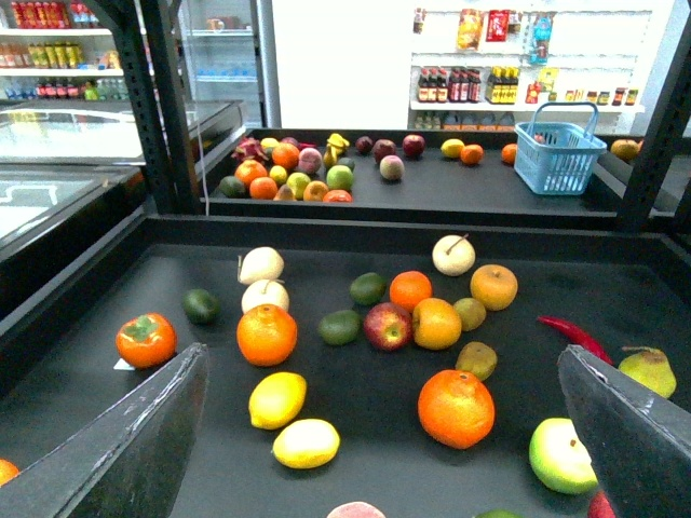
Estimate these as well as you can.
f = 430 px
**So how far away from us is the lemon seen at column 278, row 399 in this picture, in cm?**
60.1 centimeters.

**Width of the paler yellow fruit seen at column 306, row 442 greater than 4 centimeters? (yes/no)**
Yes.

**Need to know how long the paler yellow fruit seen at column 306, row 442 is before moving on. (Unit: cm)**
8.7 centimeters.

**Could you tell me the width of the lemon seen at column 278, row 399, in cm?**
8.0 centimeters.

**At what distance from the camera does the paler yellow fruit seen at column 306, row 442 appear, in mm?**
549 millimeters.

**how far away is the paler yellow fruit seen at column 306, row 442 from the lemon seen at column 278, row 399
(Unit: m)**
0.079 meters.

